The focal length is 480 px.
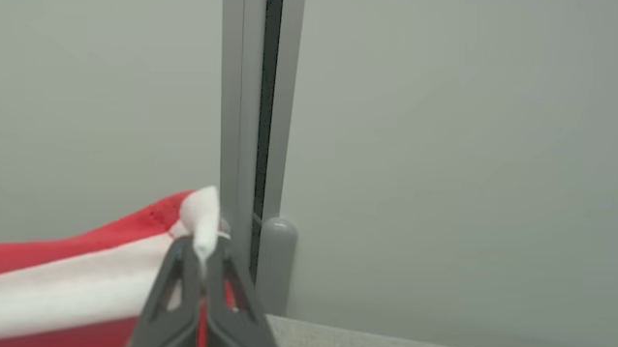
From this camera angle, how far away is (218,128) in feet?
1.51

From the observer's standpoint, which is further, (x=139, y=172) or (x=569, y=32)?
(x=139, y=172)

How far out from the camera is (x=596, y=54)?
424 millimetres

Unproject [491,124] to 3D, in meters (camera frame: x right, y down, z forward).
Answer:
(0.153, -0.041, 0.452)

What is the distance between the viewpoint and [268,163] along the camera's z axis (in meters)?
0.48

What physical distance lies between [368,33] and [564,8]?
0.468 feet

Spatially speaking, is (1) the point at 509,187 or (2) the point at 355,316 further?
(2) the point at 355,316

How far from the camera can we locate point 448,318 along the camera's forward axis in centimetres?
55.1

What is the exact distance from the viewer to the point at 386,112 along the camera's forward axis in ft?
1.49

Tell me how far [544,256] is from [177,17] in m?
0.41

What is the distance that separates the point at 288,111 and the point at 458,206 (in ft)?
0.61

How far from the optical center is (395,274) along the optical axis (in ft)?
1.74

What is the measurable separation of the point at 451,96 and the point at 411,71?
0.04 meters

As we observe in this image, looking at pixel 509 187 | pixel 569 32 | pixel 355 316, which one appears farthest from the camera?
pixel 355 316

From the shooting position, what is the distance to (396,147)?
18.41 inches

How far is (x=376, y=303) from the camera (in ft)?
1.81

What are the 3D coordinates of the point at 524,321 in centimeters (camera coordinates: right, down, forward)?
(22.6, 15.9, 54.2)

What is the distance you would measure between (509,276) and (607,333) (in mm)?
125

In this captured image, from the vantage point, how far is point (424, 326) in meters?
0.56

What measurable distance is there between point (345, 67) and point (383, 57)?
0.103 feet

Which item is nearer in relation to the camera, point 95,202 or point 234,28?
point 234,28

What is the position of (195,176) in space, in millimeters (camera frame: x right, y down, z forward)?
(-117, 2, 480)

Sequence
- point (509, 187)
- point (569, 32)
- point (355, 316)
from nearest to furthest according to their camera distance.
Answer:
point (569, 32) → point (509, 187) → point (355, 316)
